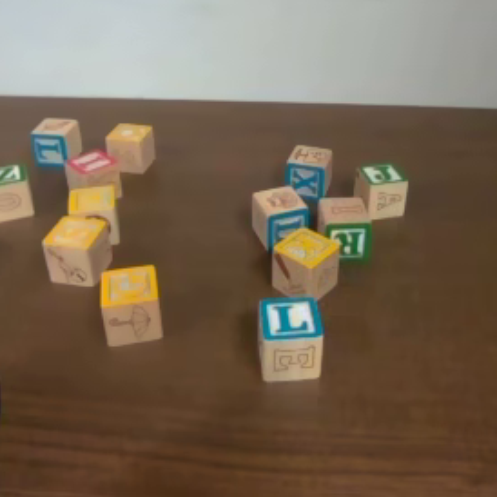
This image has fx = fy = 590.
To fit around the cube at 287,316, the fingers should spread 32 mm.
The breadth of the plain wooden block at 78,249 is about 41 mm.
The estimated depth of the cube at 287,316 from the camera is 310 mm.
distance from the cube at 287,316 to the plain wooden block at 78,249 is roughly 141 mm
